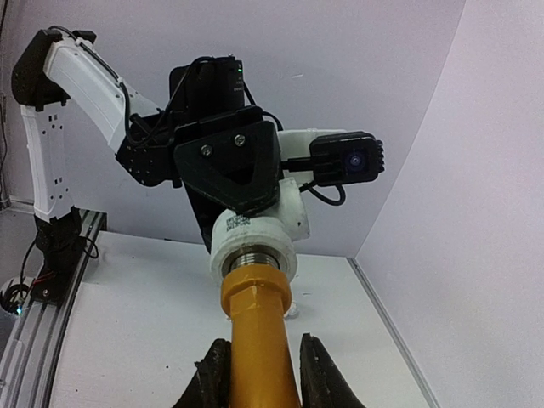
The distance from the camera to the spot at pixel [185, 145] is 17.2 cm.
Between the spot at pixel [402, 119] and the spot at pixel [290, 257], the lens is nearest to the spot at pixel [290, 257].
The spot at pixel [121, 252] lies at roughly 62.3 cm from the camera.
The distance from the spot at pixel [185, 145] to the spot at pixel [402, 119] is 68.2 cm.
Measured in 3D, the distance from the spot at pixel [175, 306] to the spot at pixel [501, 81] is 84.2 cm.
